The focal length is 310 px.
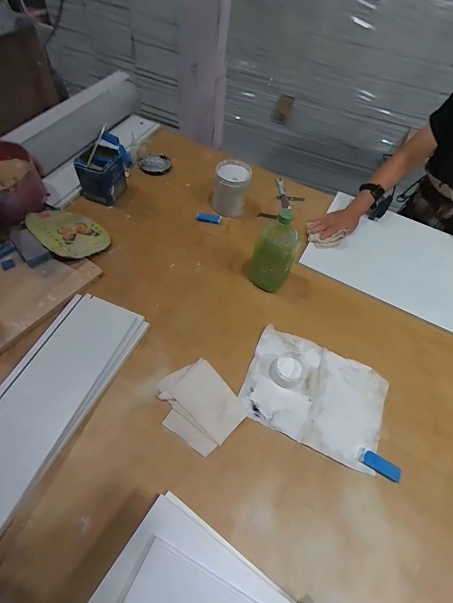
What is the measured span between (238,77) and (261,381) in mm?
1249

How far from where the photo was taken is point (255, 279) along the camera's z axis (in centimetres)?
73.8

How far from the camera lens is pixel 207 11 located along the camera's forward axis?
1482mm

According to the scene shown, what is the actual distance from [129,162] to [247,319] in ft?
2.14

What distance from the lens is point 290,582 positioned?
0.45m

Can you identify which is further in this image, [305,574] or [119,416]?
[119,416]

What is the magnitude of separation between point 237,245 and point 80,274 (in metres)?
0.40

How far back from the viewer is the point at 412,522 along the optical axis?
514mm

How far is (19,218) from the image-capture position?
78.6 centimetres

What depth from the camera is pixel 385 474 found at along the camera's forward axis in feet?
1.79

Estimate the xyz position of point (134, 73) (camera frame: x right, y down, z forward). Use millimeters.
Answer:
(-440, -1092, 1466)

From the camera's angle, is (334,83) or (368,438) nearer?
(368,438)

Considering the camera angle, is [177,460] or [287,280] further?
[287,280]

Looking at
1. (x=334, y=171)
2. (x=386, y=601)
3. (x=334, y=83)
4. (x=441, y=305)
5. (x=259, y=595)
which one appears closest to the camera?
(x=259, y=595)

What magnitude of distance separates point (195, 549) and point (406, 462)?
1.325ft

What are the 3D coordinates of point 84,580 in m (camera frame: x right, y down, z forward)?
(-0.205, 0.403, 0.443)

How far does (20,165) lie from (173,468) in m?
0.86

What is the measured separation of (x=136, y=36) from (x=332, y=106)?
3.131ft

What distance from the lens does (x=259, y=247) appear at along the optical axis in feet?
2.22

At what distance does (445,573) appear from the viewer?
47.6cm

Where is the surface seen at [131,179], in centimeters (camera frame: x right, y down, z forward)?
(-29.2, -37.8, 94.5)

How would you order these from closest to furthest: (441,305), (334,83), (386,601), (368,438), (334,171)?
(386,601) < (368,438) < (441,305) < (334,83) < (334,171)

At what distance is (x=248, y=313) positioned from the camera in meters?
0.72
